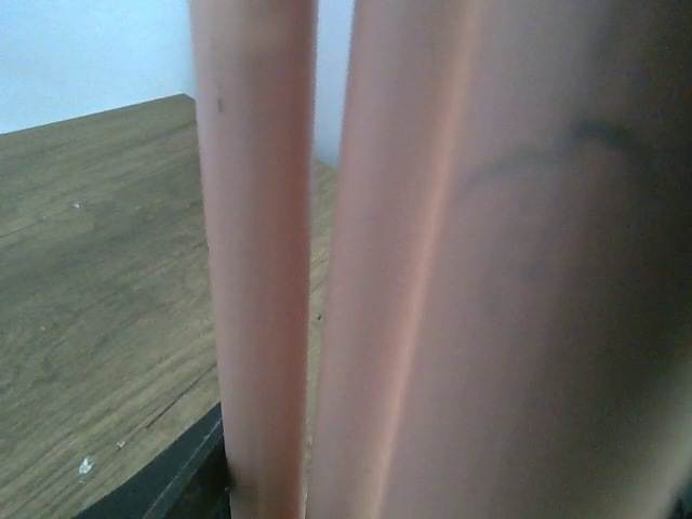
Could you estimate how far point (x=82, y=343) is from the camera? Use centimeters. The depth is 31.2cm.
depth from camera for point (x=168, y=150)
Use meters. I'd estimate 0.541m.
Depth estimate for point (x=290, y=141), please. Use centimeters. About 5.3cm.
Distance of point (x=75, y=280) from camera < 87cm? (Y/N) Y.
